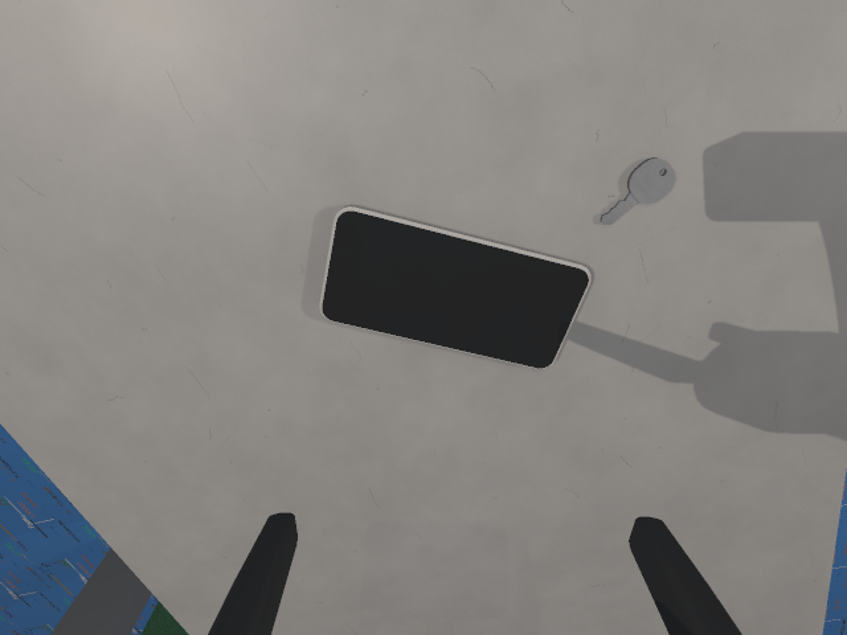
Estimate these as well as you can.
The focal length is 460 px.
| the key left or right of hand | Right. |
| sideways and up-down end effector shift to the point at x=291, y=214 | 87 mm left, 28 mm up. |
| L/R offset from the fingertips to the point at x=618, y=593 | 169 mm right. |
